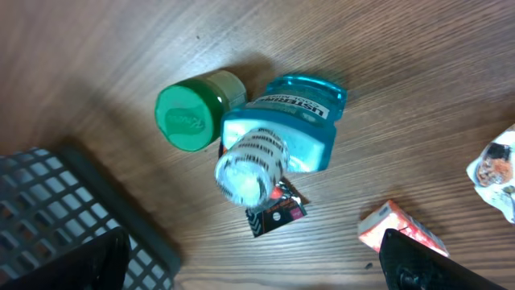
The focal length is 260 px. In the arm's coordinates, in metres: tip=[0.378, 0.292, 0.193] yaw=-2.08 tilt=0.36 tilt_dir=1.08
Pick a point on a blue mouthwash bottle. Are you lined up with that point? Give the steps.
Blue mouthwash bottle: pixel (278, 129)
Spot straight below the gripper: (292, 167)
Gap right in the picture ≈ -0.013 m
Gap up in the picture ≈ 0.015 m
Picture right, in the arm's axes = (cos(yaw), sin(yaw)) = (cos(-2.08), sin(-2.08)) = (-0.487, -0.873)
Picture up, in the arm's axes = (-sin(yaw), cos(yaw)) = (0.873, -0.487)
Move = gap right * picture right + gap up * picture up = -0.013 * (-0.487, -0.873) + 0.015 * (0.873, -0.487) = (0.019, 0.004) m
Goal = tip + move = (0.378, 0.292) + (0.019, 0.004) = (0.397, 0.296) m
Length of the move = sqrt(0.019^2 + 0.004^2) = 0.019 m
Lined up (within 0.02 m)? 0.019 < 0.02, so yes
